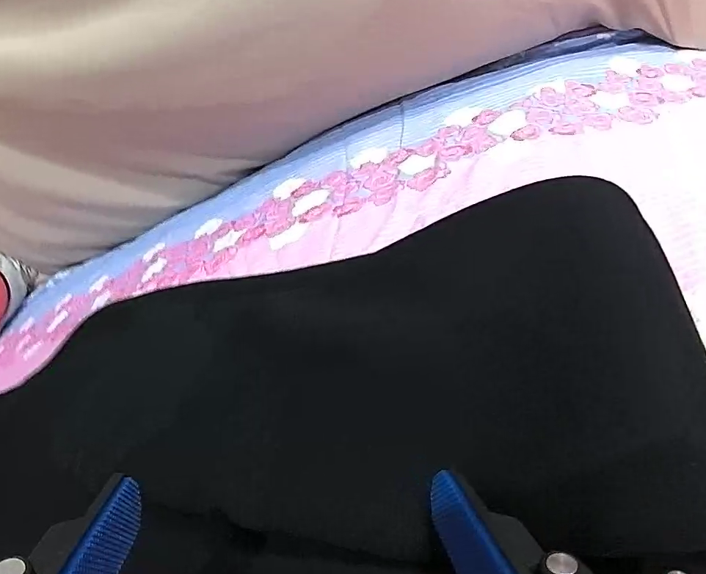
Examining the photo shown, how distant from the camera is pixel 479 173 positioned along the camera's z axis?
0.31 meters

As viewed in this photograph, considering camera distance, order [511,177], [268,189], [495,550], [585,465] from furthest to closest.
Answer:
[268,189]
[511,177]
[585,465]
[495,550]

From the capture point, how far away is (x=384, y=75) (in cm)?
43.3

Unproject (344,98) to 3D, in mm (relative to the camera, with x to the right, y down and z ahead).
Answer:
(-3, -201, 453)

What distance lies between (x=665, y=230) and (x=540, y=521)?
169mm

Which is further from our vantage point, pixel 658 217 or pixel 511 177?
pixel 511 177

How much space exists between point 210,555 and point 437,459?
89mm

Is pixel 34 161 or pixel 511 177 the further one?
pixel 34 161

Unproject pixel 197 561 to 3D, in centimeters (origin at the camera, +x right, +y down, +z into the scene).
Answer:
(-5.5, 10.1, 13.7)

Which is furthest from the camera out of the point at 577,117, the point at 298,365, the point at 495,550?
the point at 577,117

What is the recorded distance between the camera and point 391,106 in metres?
0.48

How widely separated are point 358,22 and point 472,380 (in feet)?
1.18

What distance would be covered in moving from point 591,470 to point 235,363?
155mm

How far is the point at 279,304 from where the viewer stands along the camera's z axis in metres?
0.22

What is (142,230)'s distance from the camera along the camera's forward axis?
59.6 cm

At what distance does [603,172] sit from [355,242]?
0.579ft

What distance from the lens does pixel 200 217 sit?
53.0 centimetres

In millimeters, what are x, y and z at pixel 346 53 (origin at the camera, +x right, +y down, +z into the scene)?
(1, -229, 400)

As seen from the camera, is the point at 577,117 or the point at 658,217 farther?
the point at 577,117

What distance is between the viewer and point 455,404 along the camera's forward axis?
0.462 feet

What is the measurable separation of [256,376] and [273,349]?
0.047 ft

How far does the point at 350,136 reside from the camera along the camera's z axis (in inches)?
18.87

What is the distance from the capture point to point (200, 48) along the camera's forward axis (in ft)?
1.22
